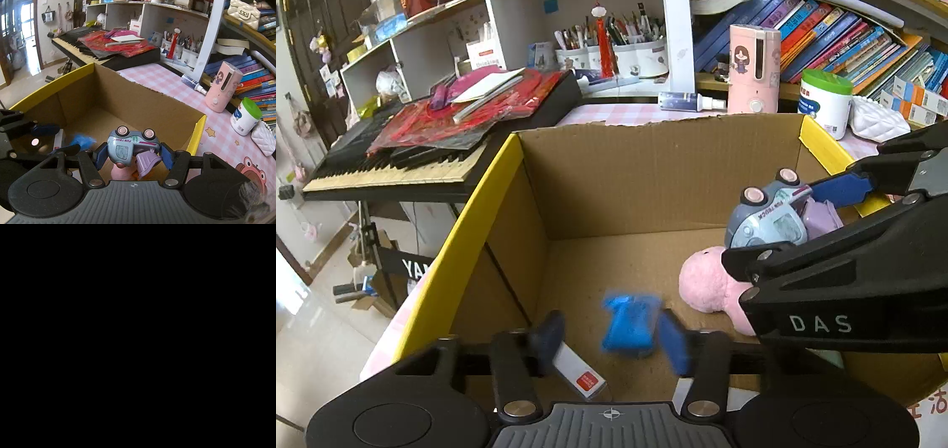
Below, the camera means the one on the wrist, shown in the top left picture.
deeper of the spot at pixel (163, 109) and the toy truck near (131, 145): The spot at pixel (163, 109)
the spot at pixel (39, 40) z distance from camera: 150 centimetres
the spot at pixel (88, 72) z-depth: 24 centimetres
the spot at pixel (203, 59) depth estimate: 40 centimetres
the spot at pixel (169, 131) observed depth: 23 centimetres
